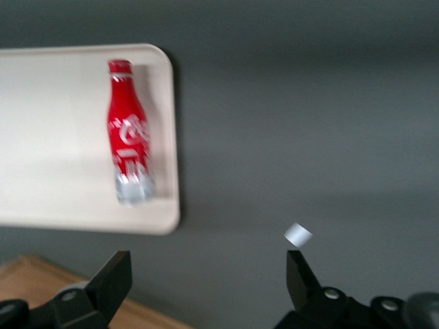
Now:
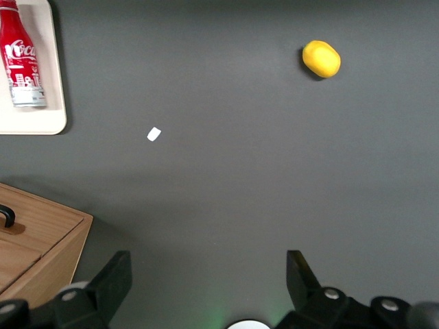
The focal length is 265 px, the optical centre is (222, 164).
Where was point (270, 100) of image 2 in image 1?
out of view
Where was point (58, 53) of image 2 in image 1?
[175, 125]
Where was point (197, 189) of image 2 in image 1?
hidden
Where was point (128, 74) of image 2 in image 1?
[271, 151]
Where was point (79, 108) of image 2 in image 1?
[198, 197]
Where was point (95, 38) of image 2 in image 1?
[227, 102]
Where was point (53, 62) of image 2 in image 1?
[168, 137]
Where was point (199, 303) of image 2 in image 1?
out of view
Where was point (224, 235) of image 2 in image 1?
out of view
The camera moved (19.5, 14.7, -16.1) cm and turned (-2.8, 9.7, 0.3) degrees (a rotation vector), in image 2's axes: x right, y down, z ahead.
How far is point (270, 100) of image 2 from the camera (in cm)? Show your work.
Match in image 1: out of view, so can't triangulate
Depth by eye ≈ 55.9 cm
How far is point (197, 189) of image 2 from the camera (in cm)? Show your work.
Match in image 1: hidden, so can't triangulate
Depth by eye ≈ 59.8 cm
